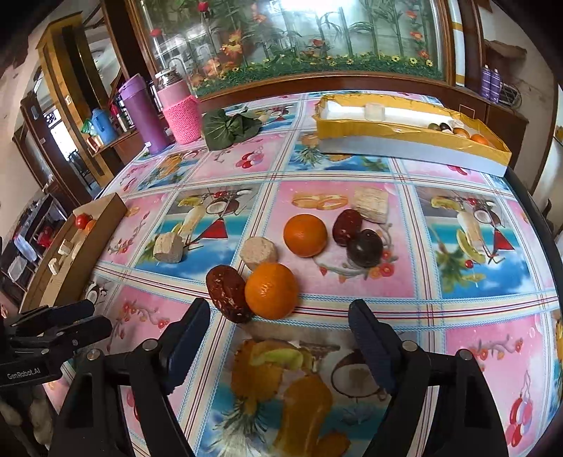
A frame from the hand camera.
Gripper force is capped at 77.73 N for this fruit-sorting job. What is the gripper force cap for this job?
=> The gripper force is capped at 77.73 N.
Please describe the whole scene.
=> A table with a colourful fruit-print cloth holds a loose group of small fruits and pale lumps in the middle. A brown box sits at the left and a yellow-rimmed box at the back right, with bottles and a leafy green item at the back left. Black gripper fingers reach in from the bottom, and a cluttered room is visible behind.
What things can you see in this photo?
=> There are orange fruits, dark red and brown fruits, small pale lumps, two open boxes, a pink bottle, a purple bottle, a patterned tablecloth and black gripper fingers.
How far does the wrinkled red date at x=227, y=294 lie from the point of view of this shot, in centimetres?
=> 13.4 cm
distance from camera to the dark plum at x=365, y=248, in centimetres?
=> 14.0 cm
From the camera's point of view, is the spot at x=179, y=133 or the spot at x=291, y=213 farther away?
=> the spot at x=179, y=133
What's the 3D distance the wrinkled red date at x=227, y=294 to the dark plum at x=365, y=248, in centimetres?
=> 9.7 cm
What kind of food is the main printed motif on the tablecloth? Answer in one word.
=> Fruit
